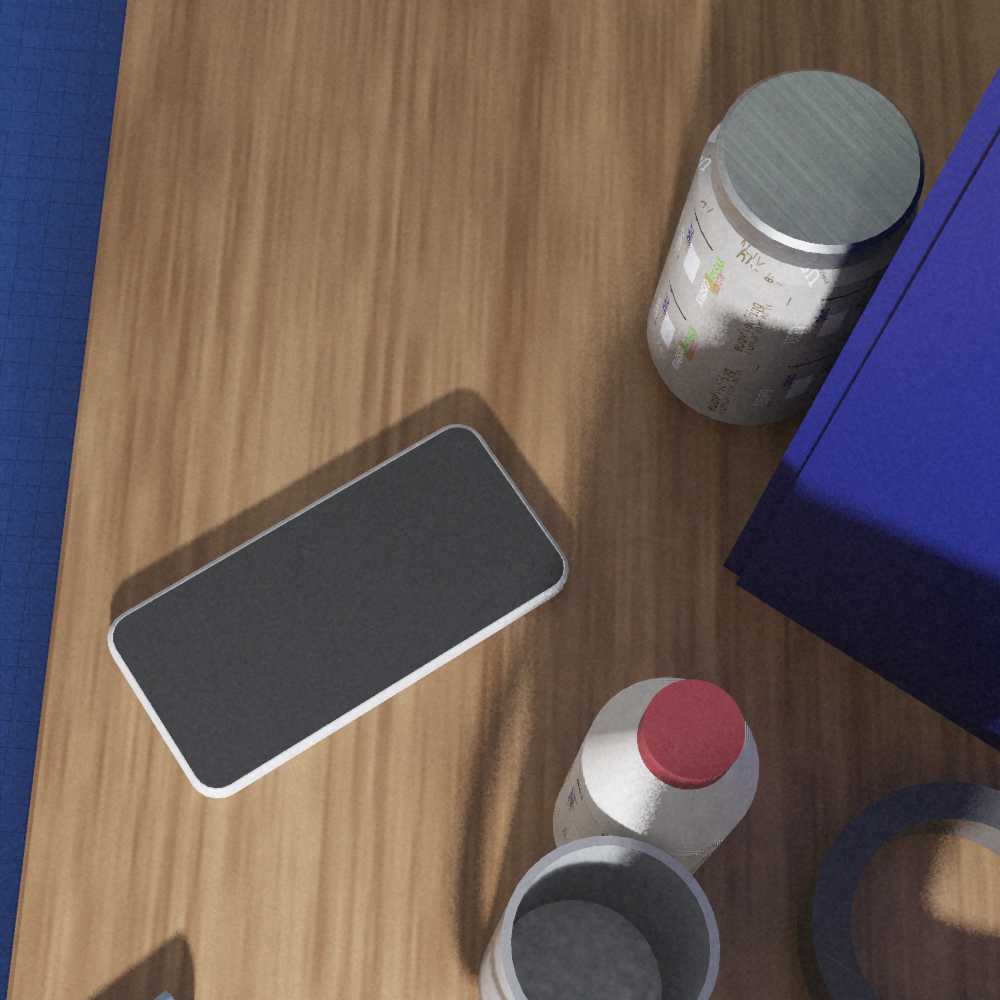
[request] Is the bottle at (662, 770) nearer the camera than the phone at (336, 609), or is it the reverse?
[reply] the bottle
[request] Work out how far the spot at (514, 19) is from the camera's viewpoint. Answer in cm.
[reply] 84.1 cm
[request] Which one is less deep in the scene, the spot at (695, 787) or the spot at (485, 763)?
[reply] the spot at (695, 787)
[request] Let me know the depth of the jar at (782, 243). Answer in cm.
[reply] 65.6 cm
